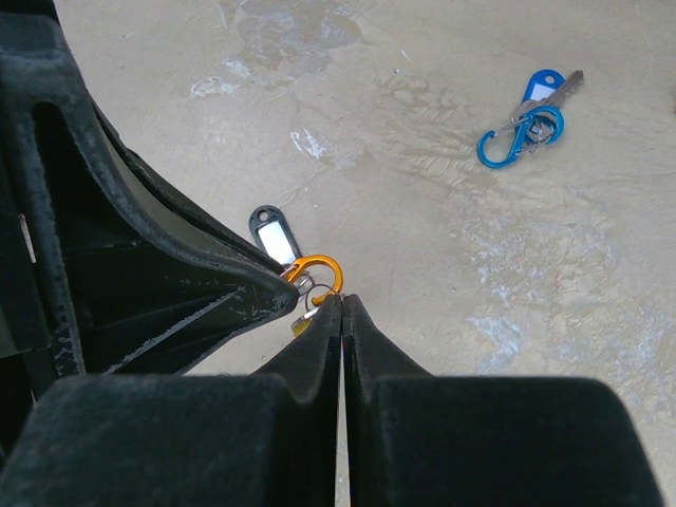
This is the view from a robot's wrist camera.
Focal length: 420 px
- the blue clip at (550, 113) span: 5.2cm
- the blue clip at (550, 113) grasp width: 1.9cm
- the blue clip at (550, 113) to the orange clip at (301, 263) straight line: 17.8cm
